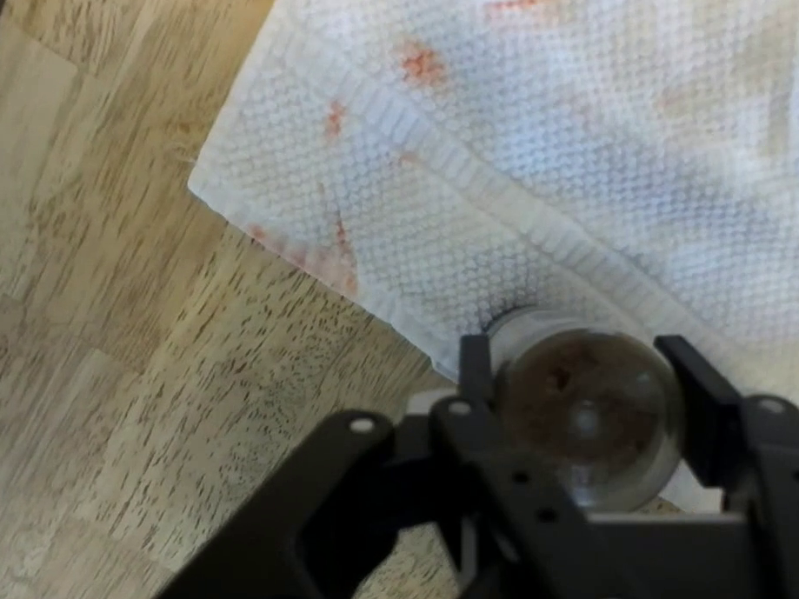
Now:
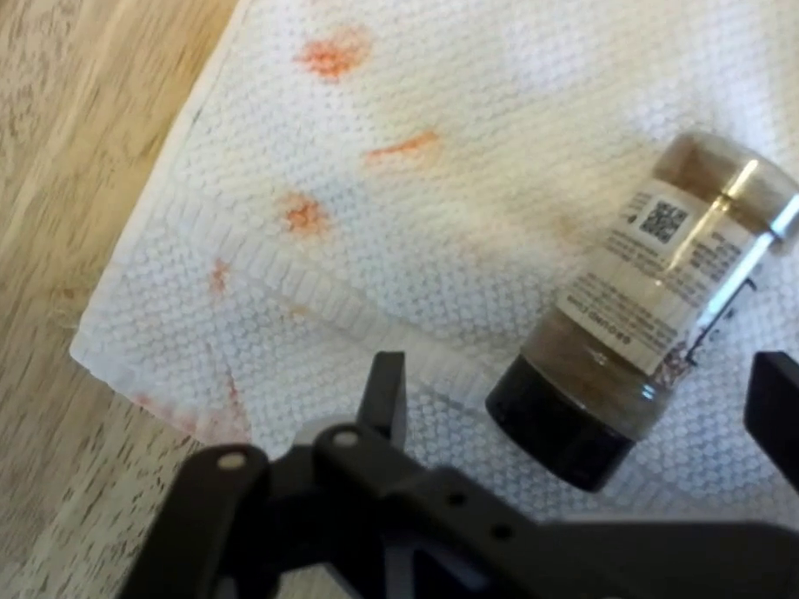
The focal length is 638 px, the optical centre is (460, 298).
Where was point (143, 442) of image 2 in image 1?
[252, 272]
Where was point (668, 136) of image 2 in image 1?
[779, 13]
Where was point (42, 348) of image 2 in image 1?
[158, 178]
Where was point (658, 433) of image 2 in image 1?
[726, 293]
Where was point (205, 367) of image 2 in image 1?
[317, 206]
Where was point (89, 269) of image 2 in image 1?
[205, 105]
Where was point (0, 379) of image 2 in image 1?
[118, 205]
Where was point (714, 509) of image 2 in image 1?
[762, 362]
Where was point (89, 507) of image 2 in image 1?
[202, 327]
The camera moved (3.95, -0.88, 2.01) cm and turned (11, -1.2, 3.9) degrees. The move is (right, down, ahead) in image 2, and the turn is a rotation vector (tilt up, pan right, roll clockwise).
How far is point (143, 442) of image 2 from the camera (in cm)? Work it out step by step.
Same point in image 1: (252, 272)
Lens distortion: small
Corrected for the turn = (252, 272) rotated by (-11, 1.2, -3.9) degrees = (267, 409)
Parallax in x = 267 - 143 = 124 px
Pixels from centre = 267 - 460 = -193 px
Depth = (focal length * move right - pixels from centre * move ahead) / parallax = (638 * 3.95 - (-193) * 2.01) / 124 = (2520.1 - (-387.93)) / 124 = 2908.03 / 124 = 23.5 cm
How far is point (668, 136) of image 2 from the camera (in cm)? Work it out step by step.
Same point in image 1: (779, 13)
Lens distortion: small
Corrected for the turn = (779, 13) rotated by (-11, 1.2, -3.9) degrees = (759, 128)
Parallax in x = 759 - 668 = 91 px
Pixels from centre = 759 - 460 = 299 px
Depth = (focal length * move right - pixels from centre * move ahead) / parallax = (638 * 3.95 - 299 * 2.01) / 91 = (2520.1 - 600.99) / 91 = 1919.11 / 91 = 21.1 cm
